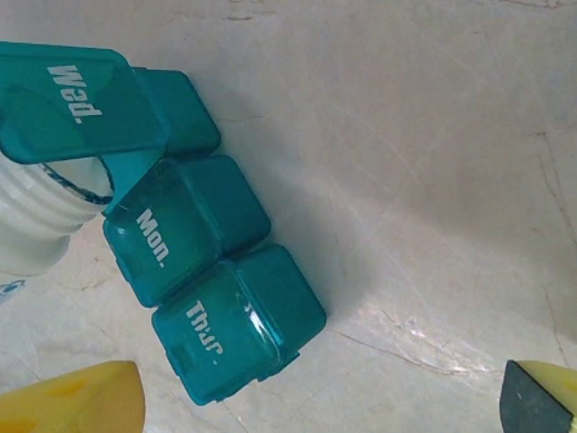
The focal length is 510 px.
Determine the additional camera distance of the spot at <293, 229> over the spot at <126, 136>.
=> 2.2 cm.
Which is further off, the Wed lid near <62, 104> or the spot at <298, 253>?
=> I think the spot at <298, 253>.
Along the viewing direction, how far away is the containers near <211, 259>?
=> Estimated at 12.4 cm.
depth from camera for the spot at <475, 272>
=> Roughly 10.9 cm from the viewpoint.
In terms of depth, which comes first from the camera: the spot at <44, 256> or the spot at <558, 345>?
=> The closer one is the spot at <558, 345>.
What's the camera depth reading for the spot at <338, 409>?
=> 14.1 cm from the camera.
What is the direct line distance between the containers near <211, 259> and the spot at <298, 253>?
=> They're about 2.5 cm apart.
